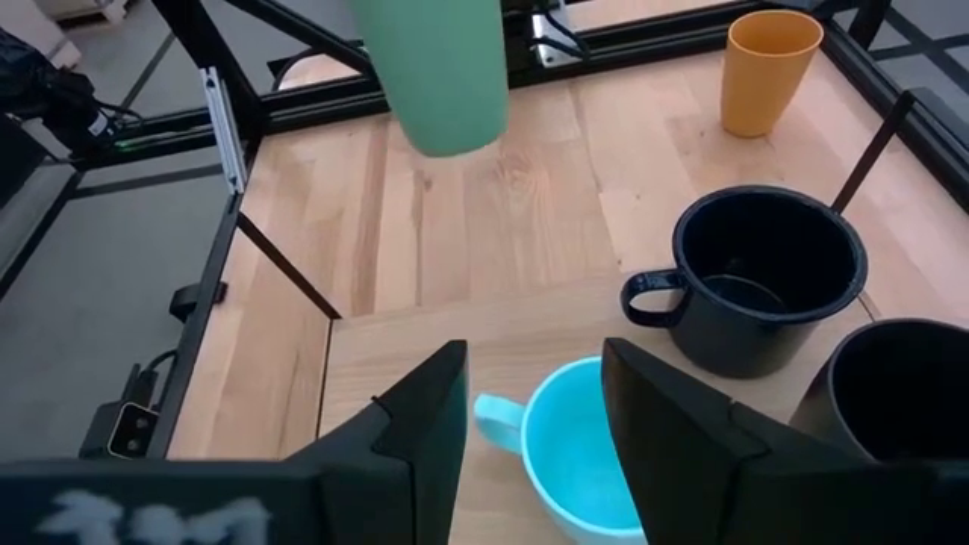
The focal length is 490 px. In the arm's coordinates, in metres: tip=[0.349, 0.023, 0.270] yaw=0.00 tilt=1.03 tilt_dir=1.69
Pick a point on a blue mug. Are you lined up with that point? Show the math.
Blue mug: at (553, 430)
Spot straight below the gripper: (570, 507)
Offset right in the image ≈ -0.007 m
Offset up in the image ≈ 0.049 m
Image right, in the arm's axes = (cos(yaw), sin(yaw)) = (cos(0.00), sin(0.00)) = (1.000, 0.000)
Image up, in the arm's axes = (-sin(yaw), cos(yaw)) = (0.000, 1.000)
Move = offset right × image right + offset up × image up = -0.007 × (1.000, 0.000) + 0.049 × (0.000, 1.000) = (-0.007, 0.049) m
New position = tip + move = (0.349, 0.023) + (-0.007, 0.049) = (0.342, 0.072) m
Length of the move = √((-0.007)² + 0.049²) = 0.049 m
Lined up (within 0.02 m)? 0.049 ≥ 0.02, so no
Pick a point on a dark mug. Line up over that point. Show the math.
Dark mug: at (768, 273)
Spot straight below the gripper: (570, 507)
Offset right in the image ≈ 0.153 m
Offset up in the image ≈ 0.164 m
Image right, in the arm's axes = (cos(yaw), sin(yaw)) = (cos(0.00), sin(0.00)) = (1.000, 0.000)
Image up, in the arm's axes = (-sin(yaw), cos(yaw)) = (0.000, 1.000)
Move = offset right × image right + offset up × image up = 0.153 × (1.000, 0.000) + 0.164 × (0.000, 1.000) = (0.153, 0.164) m
New position = tip + move = (0.349, 0.023) + (0.153, 0.164) = (0.502, 0.187) m
Length of the move = √(0.153² + 0.164²) = 0.224 m
Lined up before the move (within 0.02 m)? 0.224 ≥ 0.02, so no
